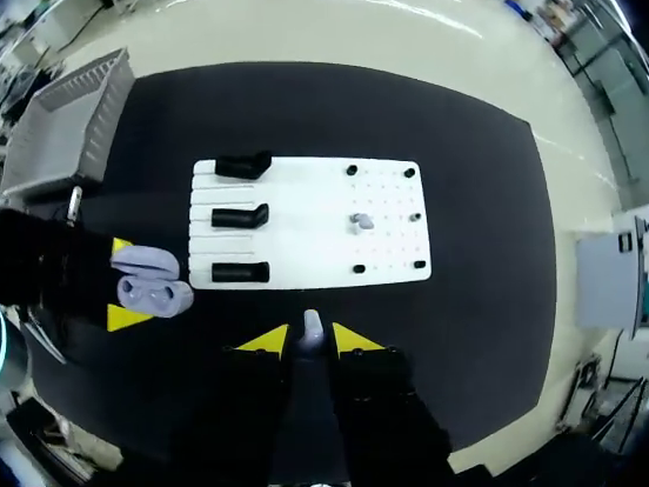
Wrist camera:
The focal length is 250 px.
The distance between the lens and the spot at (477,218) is 33 cm.
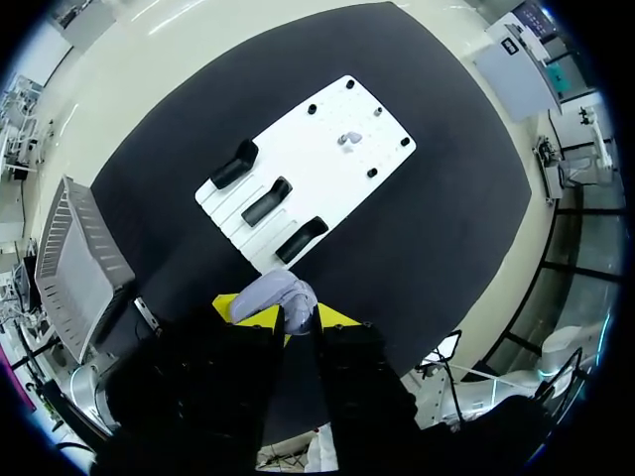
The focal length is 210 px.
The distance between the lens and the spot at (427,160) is 28 cm.
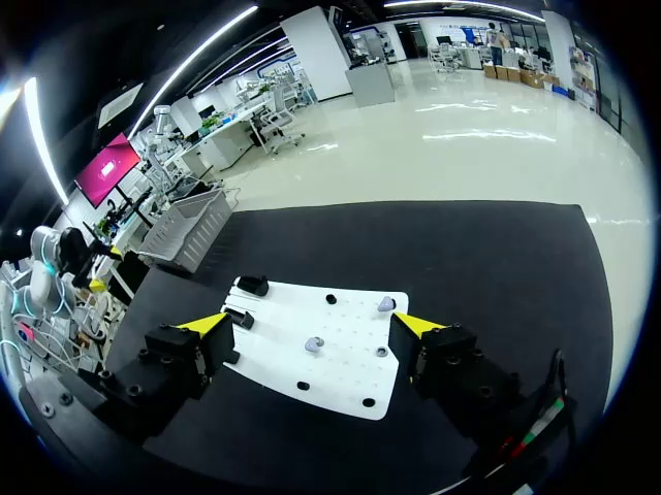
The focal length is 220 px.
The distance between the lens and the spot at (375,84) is 287 cm.
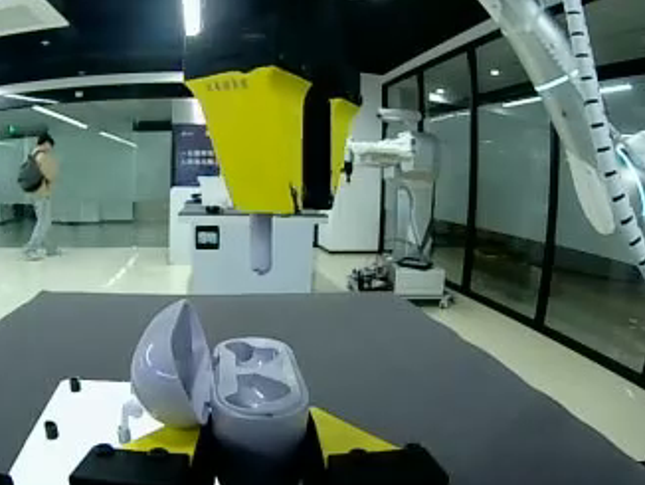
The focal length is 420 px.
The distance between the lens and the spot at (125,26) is 356 cm.
